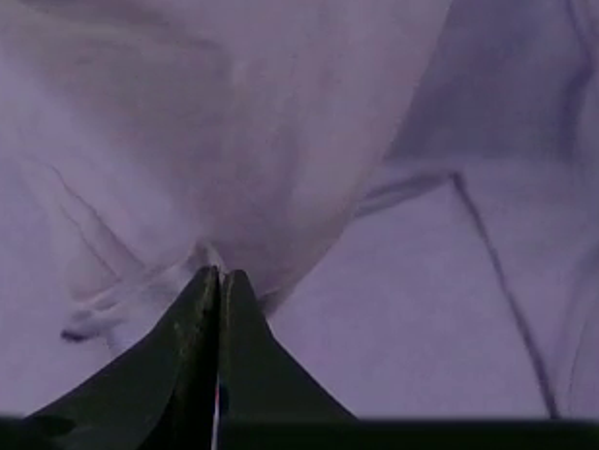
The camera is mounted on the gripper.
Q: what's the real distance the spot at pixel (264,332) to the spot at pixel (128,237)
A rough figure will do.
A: I'd say 19 cm.
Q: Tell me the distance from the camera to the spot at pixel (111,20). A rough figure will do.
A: About 27 cm.
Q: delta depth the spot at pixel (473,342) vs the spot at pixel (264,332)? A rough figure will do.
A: Close to 16 cm.
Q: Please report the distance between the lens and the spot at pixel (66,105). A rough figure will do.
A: The camera is 28 cm from the spot at pixel (66,105).
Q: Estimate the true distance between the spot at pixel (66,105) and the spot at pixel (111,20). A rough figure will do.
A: About 4 cm apart.
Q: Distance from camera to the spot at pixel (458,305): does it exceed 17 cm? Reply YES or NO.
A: YES
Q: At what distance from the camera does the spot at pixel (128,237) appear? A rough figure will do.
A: Around 29 cm.
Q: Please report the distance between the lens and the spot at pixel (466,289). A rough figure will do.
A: 27 cm.
